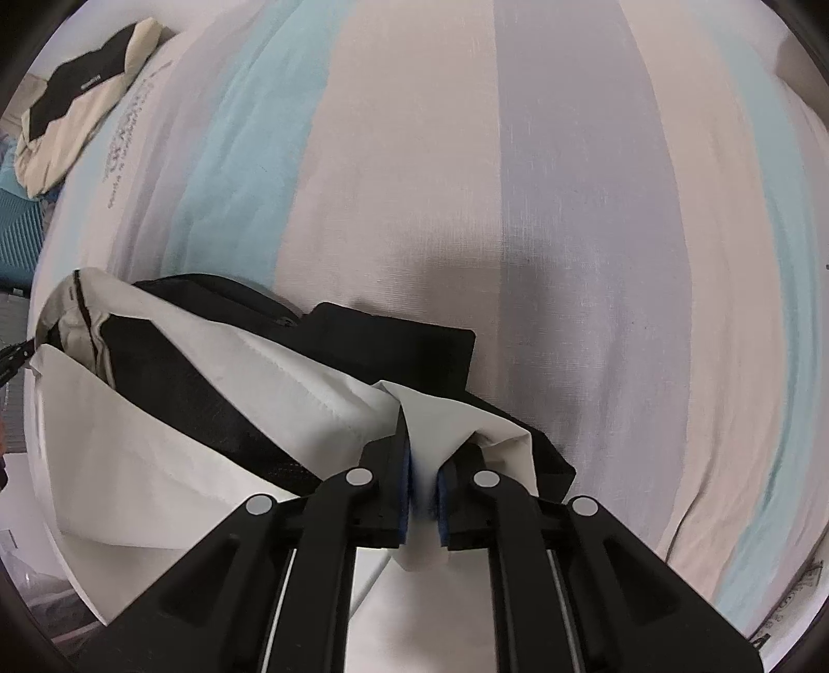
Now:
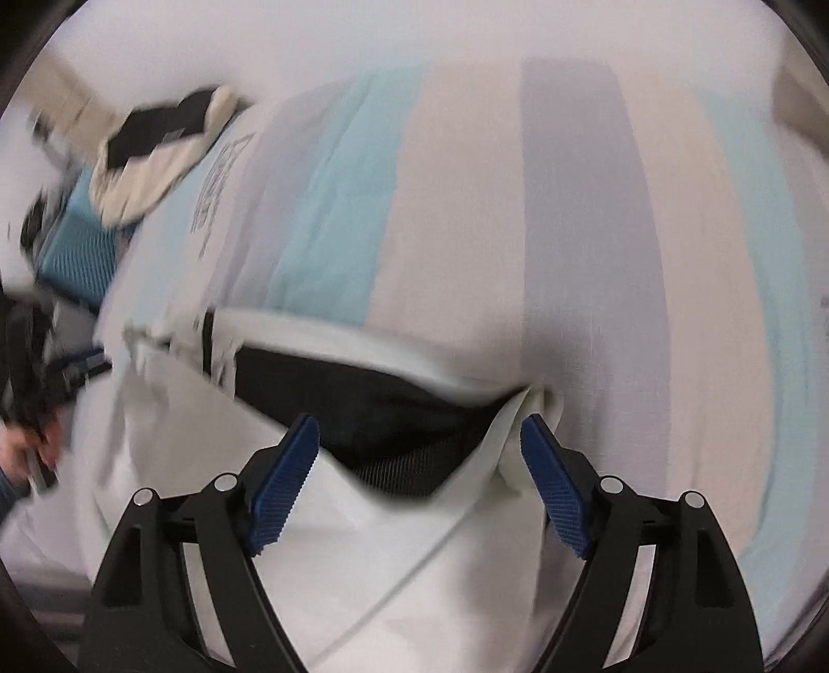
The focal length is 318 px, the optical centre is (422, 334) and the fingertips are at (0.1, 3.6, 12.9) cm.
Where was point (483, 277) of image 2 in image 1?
[440, 183]
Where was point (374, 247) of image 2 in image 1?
[294, 156]
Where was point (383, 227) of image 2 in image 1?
[308, 132]
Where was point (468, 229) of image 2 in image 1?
[419, 123]
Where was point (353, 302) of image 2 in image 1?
[265, 229]
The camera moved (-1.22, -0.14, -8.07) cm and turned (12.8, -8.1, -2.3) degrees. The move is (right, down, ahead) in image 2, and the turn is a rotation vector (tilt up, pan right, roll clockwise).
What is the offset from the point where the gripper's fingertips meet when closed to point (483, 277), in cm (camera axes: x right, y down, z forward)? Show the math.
Match in image 1: (440, 183)
Lens distortion: too large to triangulate
Depth by eye ≈ 28.4 cm
Right of the camera = (x - centre x) · depth / focal length = (483 - 422) · 28.4 / 318 = 5.4 cm
Down from the camera = (y - centre y) · depth / focal length = (277 - 334) · 28.4 / 318 = -5.1 cm
Offset = (right, down, depth) - fingertips = (5.4, -5.1, 28.4) - (0.1, 3.6, 12.9) = (5.3, -8.7, 15.5) cm
Between the fingers? no
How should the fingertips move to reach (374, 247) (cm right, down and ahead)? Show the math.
Match in image 1: (294, 156)
Lens distortion: too large to triangulate
Depth by eye ≈ 31.8 cm
Right of the camera ≈ -5.0 cm
Down from the camera ≈ -9.0 cm
Offset = (right, down, depth) - fingertips = (-5.0, -9.0, 31.8) - (0.1, 3.6, 12.9) = (-5.1, -12.6, 18.9) cm
Between the fingers? no
